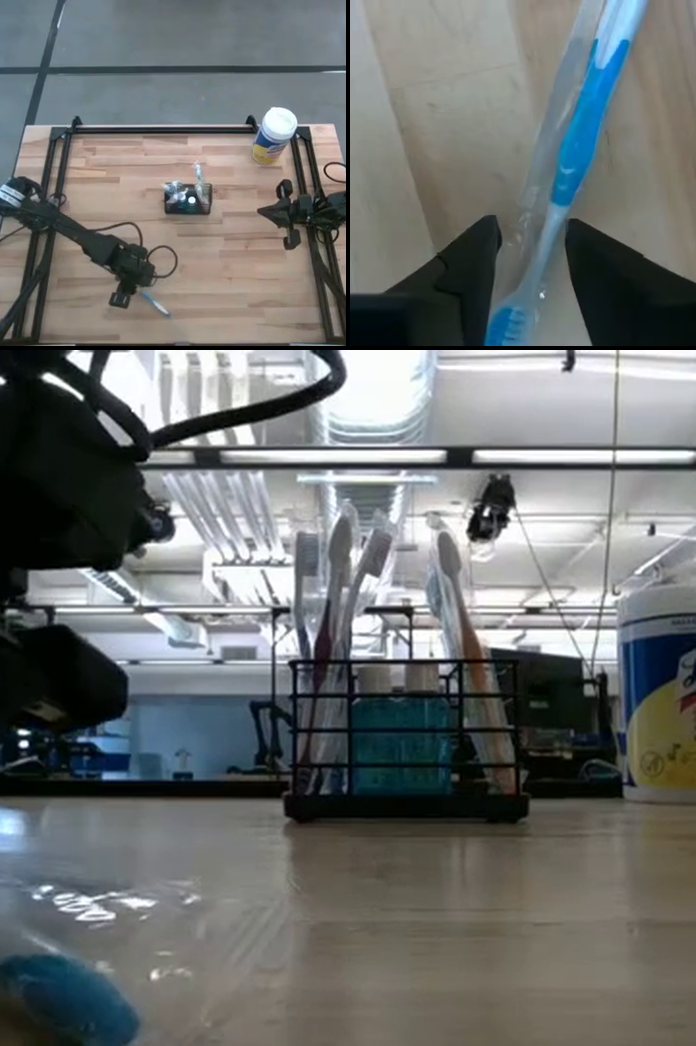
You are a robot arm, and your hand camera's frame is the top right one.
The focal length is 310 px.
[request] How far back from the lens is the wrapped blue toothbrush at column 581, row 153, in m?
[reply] About 0.126 meters.
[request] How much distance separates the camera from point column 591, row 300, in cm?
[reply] About 8.4 centimeters.
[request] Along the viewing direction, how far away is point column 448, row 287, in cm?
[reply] About 5.9 centimeters.
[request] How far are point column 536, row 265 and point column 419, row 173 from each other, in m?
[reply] About 0.062 meters.
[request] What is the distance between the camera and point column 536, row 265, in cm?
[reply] About 13.1 centimeters.
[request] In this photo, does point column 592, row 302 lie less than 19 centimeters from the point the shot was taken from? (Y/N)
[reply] Y.
